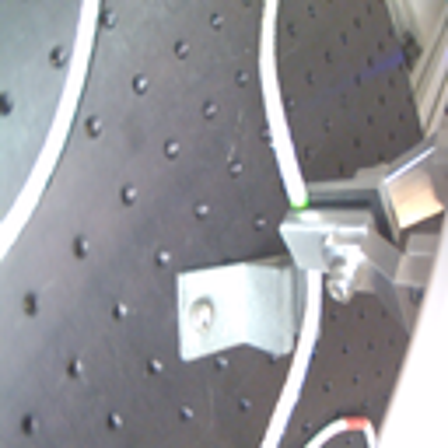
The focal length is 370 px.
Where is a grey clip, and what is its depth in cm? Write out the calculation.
Pixel: (246, 313)
Edges: (181, 312), (293, 306)
Size in the image = sqrt((293 - 181)^2 + (312 - 306)^2) = 112 px
Physical size: about 4.8 cm
Depth = focal length * physical size / size in the image = 370 * 4.8 / 112 = 15.9 cm
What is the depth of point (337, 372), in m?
0.226
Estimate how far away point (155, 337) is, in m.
0.151
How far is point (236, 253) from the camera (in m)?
0.177
